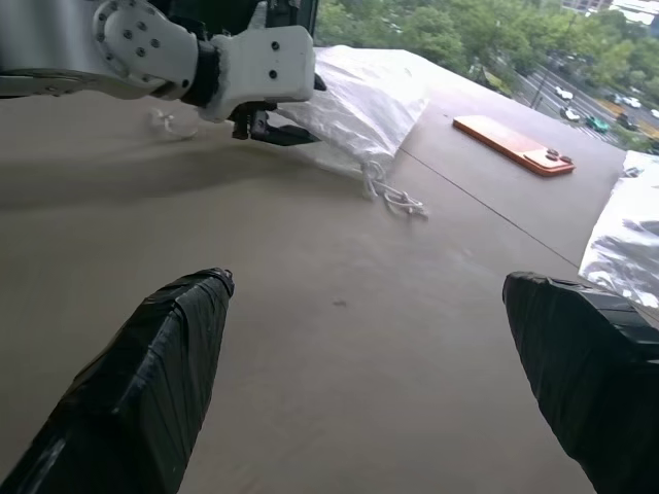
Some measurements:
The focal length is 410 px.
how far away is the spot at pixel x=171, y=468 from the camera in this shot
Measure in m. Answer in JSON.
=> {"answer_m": 0.065}
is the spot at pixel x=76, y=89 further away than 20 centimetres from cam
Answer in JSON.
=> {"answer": true}
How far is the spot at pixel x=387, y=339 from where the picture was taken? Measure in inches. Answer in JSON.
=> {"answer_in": 8.5}
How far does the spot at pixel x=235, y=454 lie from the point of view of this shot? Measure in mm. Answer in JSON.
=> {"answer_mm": 151}
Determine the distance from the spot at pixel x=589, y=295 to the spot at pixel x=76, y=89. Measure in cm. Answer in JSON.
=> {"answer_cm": 29.3}
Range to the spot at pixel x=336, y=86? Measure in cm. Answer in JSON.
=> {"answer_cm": 40.4}
